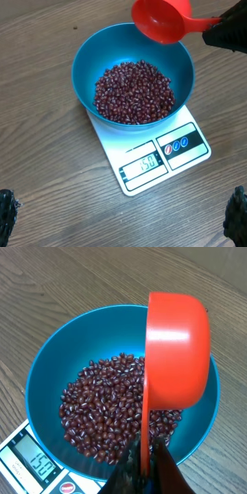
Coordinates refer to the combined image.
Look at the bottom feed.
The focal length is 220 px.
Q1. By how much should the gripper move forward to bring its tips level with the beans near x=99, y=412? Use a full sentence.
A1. The approach-axis offset between the TCP and the beans near x=99, y=412 is 111 mm.

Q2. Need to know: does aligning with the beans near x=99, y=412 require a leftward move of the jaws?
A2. Yes

